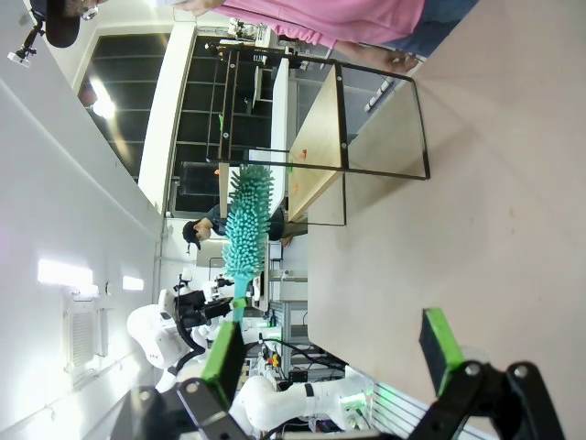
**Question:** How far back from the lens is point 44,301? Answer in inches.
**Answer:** 80.4 in

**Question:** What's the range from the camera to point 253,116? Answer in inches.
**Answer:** 229.9 in

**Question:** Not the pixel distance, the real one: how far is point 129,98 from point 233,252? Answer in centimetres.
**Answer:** 598.6 cm

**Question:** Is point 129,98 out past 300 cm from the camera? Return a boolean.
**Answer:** true

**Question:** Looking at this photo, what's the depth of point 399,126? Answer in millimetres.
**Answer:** 622 mm

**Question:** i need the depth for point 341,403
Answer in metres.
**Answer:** 0.938 m

